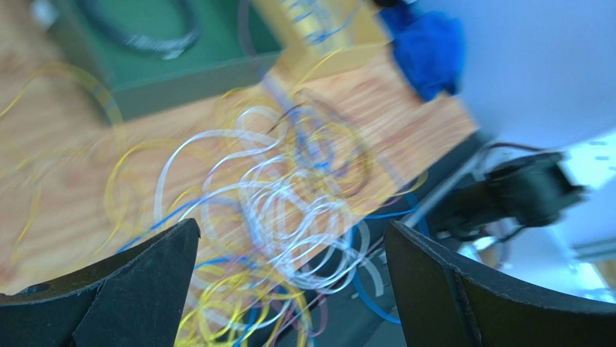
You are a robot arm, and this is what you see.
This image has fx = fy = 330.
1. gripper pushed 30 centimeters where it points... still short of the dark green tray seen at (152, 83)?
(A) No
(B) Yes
(A) No
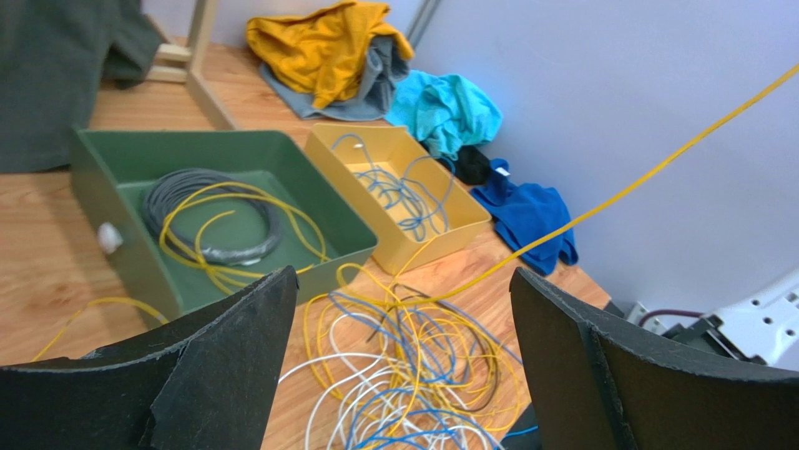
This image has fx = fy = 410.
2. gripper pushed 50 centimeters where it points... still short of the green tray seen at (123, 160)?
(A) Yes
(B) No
(B) No
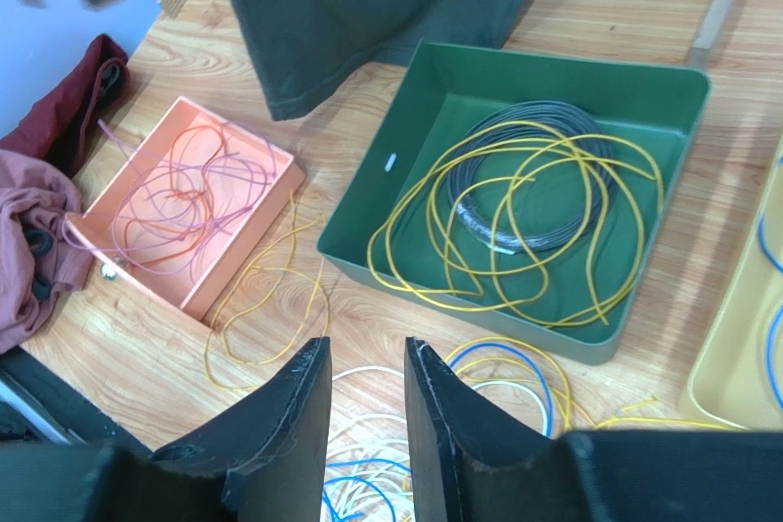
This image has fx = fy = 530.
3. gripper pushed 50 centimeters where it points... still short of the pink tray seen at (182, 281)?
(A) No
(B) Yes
(A) No
